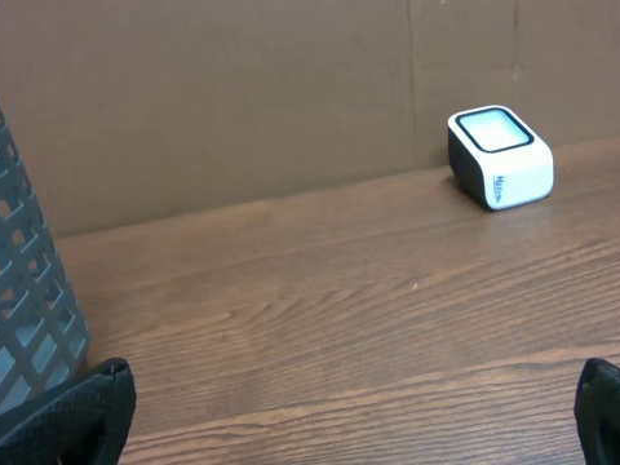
How much farther into the scene does pixel x=98, y=53 lie than pixel x=310, y=379? Use cm. Return JSON.
Answer: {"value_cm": 23.9}
I wonder if pixel x=402, y=269 is further away from the camera than pixel x=237, y=153. Return JSON.
Answer: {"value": false}
What's the range from the camera to pixel x=319, y=136? Use cm. Return JSON.
Answer: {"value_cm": 60.7}
From this vantage point, how far off is pixel x=268, y=27? Use cm. Return JSON.
Answer: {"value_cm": 54.0}
